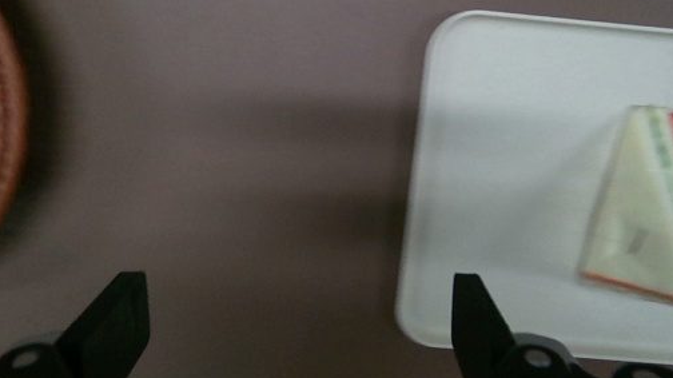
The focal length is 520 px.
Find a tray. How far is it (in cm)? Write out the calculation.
Pixel: (528, 94)
Edge pixels: (579, 356), (604, 24)
Size in the image = sqrt((604 - 579)^2 + (356 - 24)^2) = 333 px
Physical size ≈ 26.9 cm
Depth = focal length * physical size / size in the image = 520 * 26.9 / 333 = 42.0 cm
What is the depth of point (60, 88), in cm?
38.3
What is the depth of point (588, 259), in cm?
41.0
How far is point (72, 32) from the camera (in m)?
0.376
